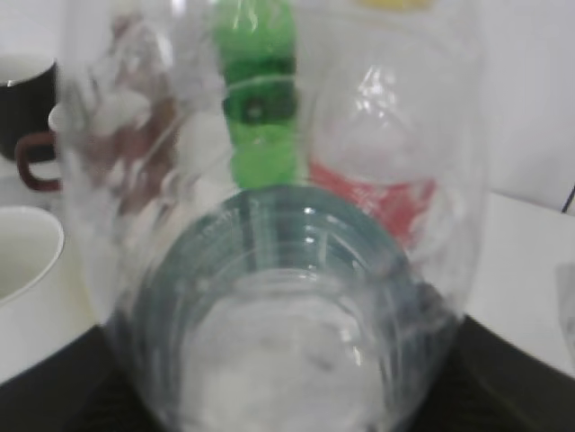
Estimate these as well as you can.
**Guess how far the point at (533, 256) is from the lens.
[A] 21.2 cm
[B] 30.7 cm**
B

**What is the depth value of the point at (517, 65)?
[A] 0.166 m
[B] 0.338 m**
B

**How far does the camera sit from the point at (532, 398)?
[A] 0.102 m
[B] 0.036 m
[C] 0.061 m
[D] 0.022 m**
C

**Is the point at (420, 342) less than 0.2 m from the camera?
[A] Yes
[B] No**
A

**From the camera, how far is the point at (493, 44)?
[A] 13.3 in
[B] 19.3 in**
A

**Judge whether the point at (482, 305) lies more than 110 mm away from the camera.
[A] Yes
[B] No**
A

